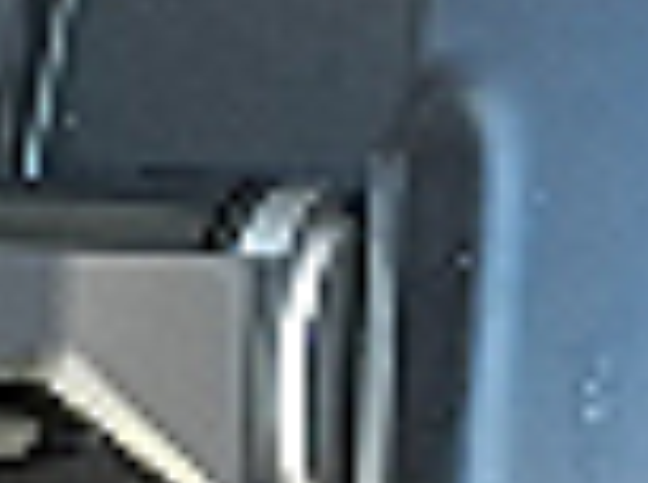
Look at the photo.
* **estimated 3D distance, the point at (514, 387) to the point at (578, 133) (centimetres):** 10.0
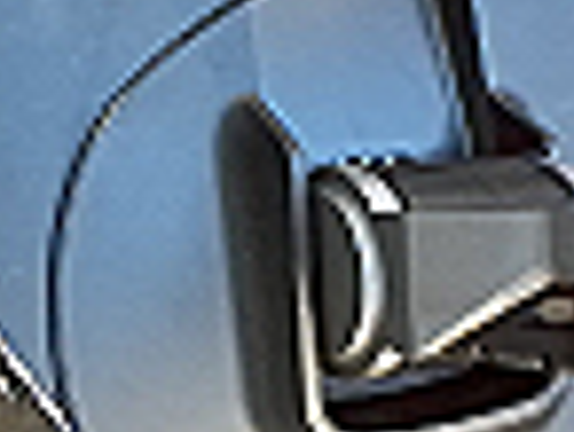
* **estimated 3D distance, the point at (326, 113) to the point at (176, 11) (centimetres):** 13.0
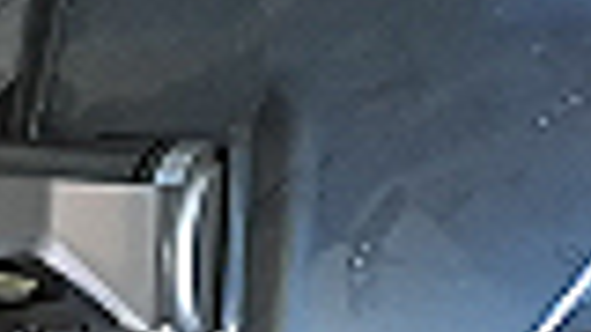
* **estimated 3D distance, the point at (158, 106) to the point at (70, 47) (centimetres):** 10.1
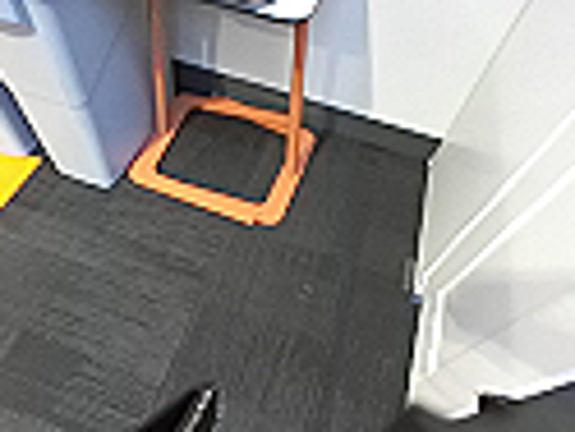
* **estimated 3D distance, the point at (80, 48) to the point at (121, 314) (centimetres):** 62.3
